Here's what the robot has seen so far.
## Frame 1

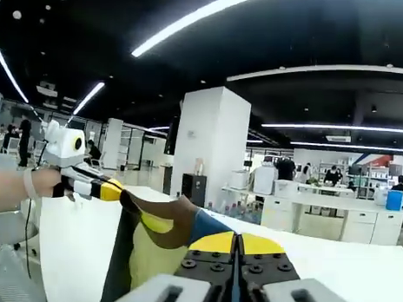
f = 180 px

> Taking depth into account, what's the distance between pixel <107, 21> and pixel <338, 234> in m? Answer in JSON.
{"value_m": 5.15}
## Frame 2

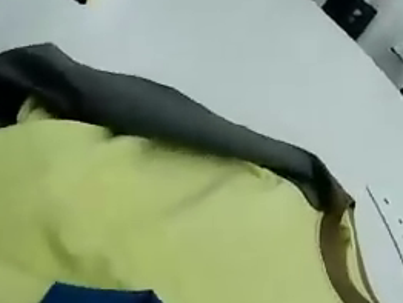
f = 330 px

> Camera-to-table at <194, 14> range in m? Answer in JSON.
{"value_m": 0.50}
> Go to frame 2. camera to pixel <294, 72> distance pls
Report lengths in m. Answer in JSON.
{"value_m": 0.51}
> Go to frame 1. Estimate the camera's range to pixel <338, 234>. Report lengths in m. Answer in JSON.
{"value_m": 2.45}
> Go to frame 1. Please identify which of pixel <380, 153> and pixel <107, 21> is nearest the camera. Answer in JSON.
{"value": "pixel <107, 21>"}
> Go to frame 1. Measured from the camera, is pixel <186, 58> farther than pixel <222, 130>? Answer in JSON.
{"value": false}
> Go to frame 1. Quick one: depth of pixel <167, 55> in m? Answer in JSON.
{"value_m": 2.61}
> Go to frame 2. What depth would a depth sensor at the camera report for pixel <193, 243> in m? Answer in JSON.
{"value_m": 0.21}
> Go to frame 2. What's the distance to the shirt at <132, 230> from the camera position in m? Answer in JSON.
{"value_m": 0.20}
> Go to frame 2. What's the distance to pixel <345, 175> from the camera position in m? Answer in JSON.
{"value_m": 0.37}
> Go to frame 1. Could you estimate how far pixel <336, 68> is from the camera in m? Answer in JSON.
{"value_m": 1.85}
